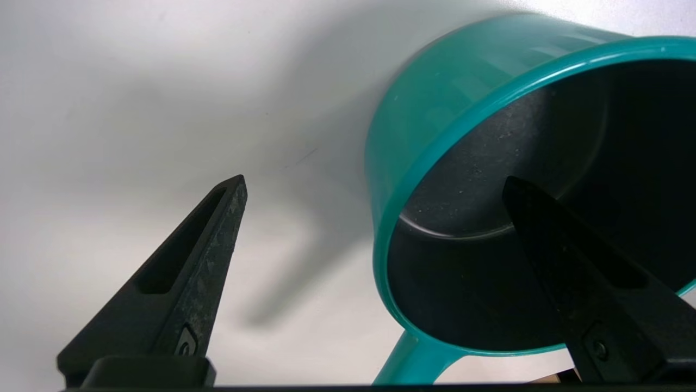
[request] The spot at pixel x=80, y=343 and the spot at pixel x=489, y=34: which is further from the camera?
1) the spot at pixel x=80, y=343
2) the spot at pixel x=489, y=34
[reply] 2
[request] What's the distance to the spot at pixel x=119, y=182 from the camera position?
1) 155 millimeters
2) 692 millimeters
3) 73 millimeters
4) 327 millimeters
[reply] 1
[request] Is the spot at pixel x=503, y=17 nearer to the camera than the spot at pixel x=642, y=363, or the other way round?
1) the spot at pixel x=503, y=17
2) the spot at pixel x=642, y=363
[reply] 2
[request] What is the depth separation between the spot at pixel x=435, y=252 and the spot at pixel x=291, y=325, the farther of the two?
1) 50 millimeters
2) 27 millimeters
[reply] 1
[request] The spot at pixel x=80, y=343 is how far from the spot at pixel x=503, y=17?
1) 152 millimeters
2) 84 millimeters
3) 275 millimeters
4) 46 millimeters
[reply] 1
